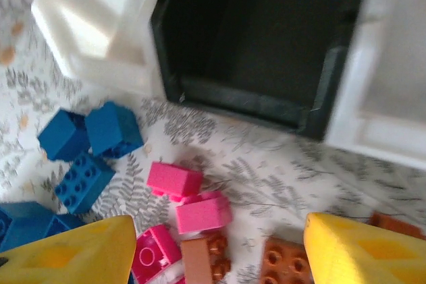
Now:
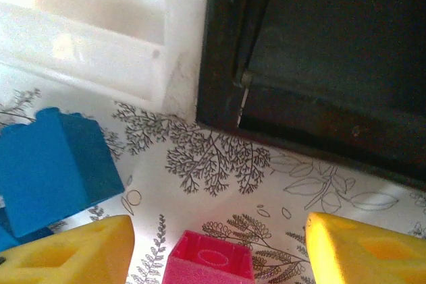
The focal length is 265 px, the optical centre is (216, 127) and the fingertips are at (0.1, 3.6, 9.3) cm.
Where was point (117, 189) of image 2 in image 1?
[140, 143]
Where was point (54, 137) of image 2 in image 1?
[111, 116]
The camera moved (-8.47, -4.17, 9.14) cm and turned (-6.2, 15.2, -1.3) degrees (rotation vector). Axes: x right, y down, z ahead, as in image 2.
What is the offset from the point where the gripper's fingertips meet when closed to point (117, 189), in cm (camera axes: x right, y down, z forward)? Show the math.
Same point in image 1: (140, 143)
Lens distortion: small
With the camera's turn undone = (140, 143) rotated by (6.2, -15.2, 1.3) degrees = (55, 112)
Disparity in y = 112 - 189 = -77 px
Pixels from centre = 112 - 127 = -15 px
Depth = (focal length × move down - pixels from centre × move ahead) / disparity = (265 × (-4.17) - (-15) × 9.14) / (-77) = (-1105.05 - (-137.1)) / (-77) = -967.95 / (-77) = 12.6 cm
Right of the camera = (x - centre x) × depth / focal length = (117 - 216) × 12.6 / 265 = -4.7 cm
Down from the camera = (y - centre y) × depth / focal length = (189 - 127) × 12.6 / 265 = 2.9 cm
Offset = (right, down, depth) - fingertips = (-4.7, 2.9, 12.6) - (0.1, 3.6, 9.3) = (-4.8, -0.7, 3.3) cm
Would the fingertips close on that exact spot? no
